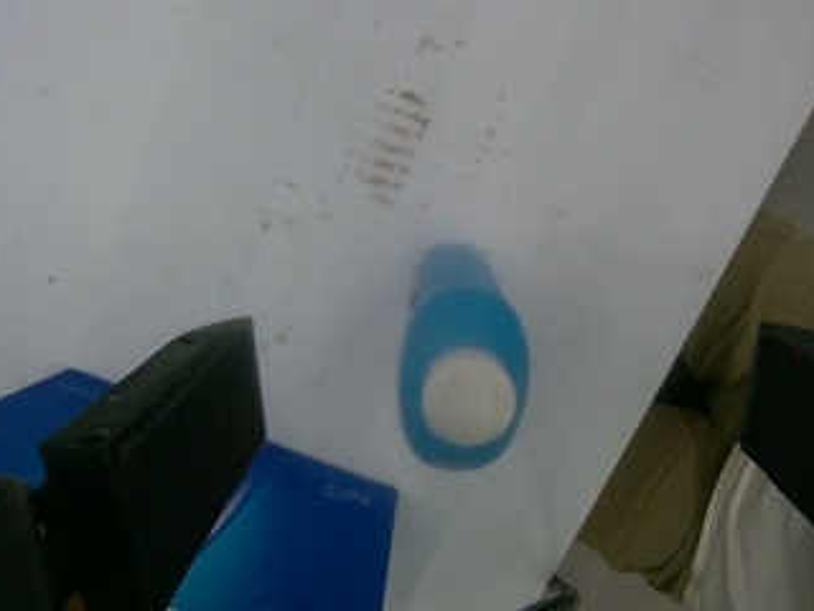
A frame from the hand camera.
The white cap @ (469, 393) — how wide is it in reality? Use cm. I'd say 3.1 centimeters.
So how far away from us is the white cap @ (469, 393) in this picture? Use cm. 18.2 centimeters from the camera.
